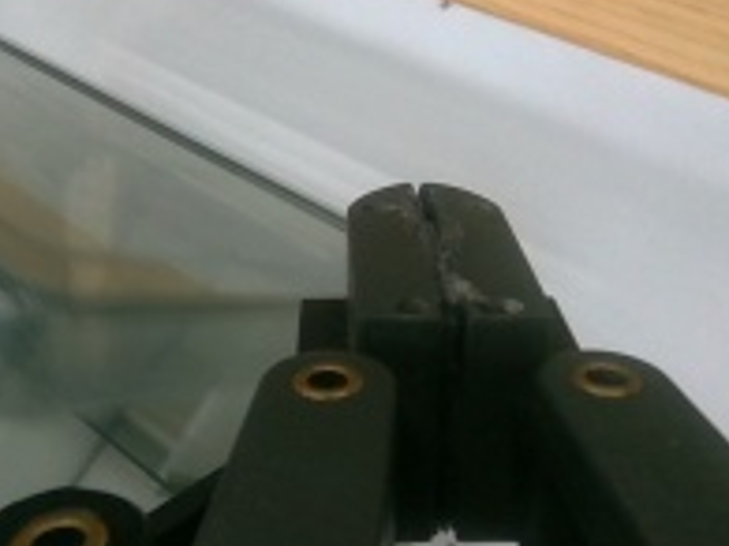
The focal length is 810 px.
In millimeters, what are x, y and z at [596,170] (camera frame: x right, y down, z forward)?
(66, -30, 234)

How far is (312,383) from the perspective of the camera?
0.259ft

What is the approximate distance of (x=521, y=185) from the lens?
239 millimetres

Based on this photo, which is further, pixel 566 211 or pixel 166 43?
pixel 166 43

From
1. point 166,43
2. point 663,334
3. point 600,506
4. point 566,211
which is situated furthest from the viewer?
point 166,43

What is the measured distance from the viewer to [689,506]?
0.061 m

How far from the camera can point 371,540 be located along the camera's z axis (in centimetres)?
5.7

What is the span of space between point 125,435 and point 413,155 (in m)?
0.121

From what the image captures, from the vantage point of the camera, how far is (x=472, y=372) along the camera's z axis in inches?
3.36

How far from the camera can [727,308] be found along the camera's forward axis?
20.9 cm

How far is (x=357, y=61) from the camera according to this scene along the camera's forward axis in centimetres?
27.4

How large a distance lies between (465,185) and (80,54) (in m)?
0.169

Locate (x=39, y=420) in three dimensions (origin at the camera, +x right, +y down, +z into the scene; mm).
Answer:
(-90, 41, 223)

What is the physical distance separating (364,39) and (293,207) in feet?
0.215

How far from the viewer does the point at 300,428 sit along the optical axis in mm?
70

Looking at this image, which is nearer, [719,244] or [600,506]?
[600,506]

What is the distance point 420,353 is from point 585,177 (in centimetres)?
16.3

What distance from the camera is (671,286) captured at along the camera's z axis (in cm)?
21.6

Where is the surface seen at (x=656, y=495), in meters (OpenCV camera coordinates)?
(0.022, 0.017, 0.062)

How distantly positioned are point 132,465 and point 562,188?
148 mm

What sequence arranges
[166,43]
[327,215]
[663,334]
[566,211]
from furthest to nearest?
[166,43], [327,215], [566,211], [663,334]

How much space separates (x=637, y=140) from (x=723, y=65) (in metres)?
0.050

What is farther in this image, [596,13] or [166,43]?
[166,43]
